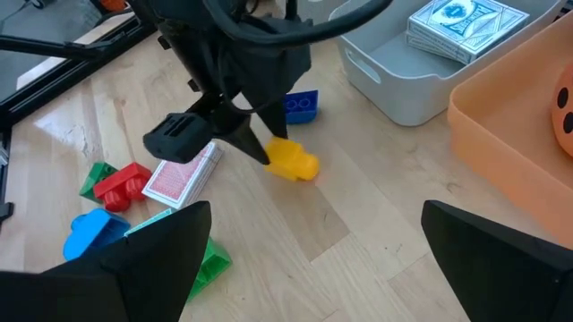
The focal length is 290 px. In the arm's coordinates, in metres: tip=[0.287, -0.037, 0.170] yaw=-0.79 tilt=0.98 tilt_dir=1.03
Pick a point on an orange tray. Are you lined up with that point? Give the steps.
Orange tray: at (535, 174)
Going straight down, the gripper lands at: (369, 288)
Gap right in the image: about 0.123 m
Gap up in the image: about 0.054 m
Image right, in the arm's axes = (cos(yaw), sin(yaw)) = (cos(-0.79), sin(-0.79)) = (0.704, -0.710)
Image up, in the arm's axes = (-sin(yaw), cos(yaw)) = (0.710, 0.704)
Move = gap right * image right + gap up * image up = 0.123 * (0.704, -0.710) + 0.054 * (0.710, 0.704) = (0.125, -0.049) m
Target = tip + move = (0.287, -0.037) + (0.125, -0.049) = (0.412, -0.086) m
Distance to move = sqrt(0.125^2 + (-0.049)^2) = 0.134 m
Lined up (within 0.02 m)? 0.134 >= 0.02, so no
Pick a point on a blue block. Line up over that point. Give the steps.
Blue block: at (100, 227)
Going straight down, the gripper lands at: (369, 288)
Gap right in the image: about -0.282 m
Gap up in the image: about 0.070 m
Image right, in the arm's axes = (cos(yaw), sin(yaw)) = (cos(-0.79), sin(-0.79)) = (0.704, -0.710)
Image up, in the arm's axes = (-sin(yaw), cos(yaw)) = (0.710, 0.704)
Move = gap right * image right + gap up * image up = -0.282 * (0.704, -0.710) + 0.070 * (0.710, 0.704) = (-0.149, 0.249) m
Target = tip + move = (0.287, -0.037) + (-0.149, 0.249) = (0.138, 0.212) m
Distance to move = sqrt((-0.149)^2 + 0.249^2) = 0.290 m
Lined up before the move (within 0.02 m)? 0.290 >= 0.02, so no
